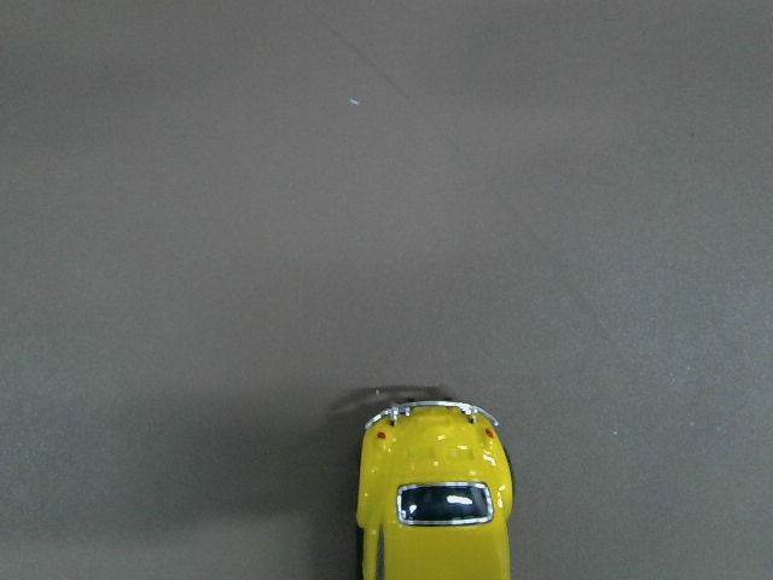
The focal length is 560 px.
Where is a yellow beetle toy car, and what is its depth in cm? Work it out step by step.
Location: (436, 476)
Opposite edges: (359, 490), (512, 490)
Apparent size = 512 - 359 = 153 px
Physical size ≈ 4.2 cm
Distance = focal length · physical size / apparent size = 560 · 4.2 / 153 = 15.4 cm
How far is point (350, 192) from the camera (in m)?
0.181
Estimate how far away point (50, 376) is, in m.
0.176
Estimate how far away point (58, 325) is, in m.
0.176
